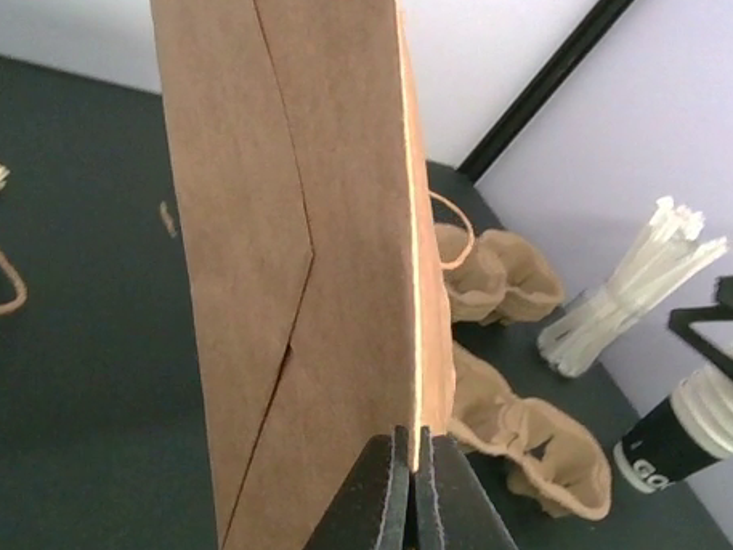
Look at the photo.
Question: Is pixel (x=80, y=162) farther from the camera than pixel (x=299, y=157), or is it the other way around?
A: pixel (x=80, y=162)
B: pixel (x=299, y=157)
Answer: A

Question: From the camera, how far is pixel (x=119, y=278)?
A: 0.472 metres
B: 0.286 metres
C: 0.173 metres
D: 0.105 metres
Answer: A

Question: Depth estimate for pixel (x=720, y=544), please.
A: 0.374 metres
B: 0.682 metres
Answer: B

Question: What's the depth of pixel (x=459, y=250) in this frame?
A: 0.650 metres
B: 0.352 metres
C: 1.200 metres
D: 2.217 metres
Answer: A

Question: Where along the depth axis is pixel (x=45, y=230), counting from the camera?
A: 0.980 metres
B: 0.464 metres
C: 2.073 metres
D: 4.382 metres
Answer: B

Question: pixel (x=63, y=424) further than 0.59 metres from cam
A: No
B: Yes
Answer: A

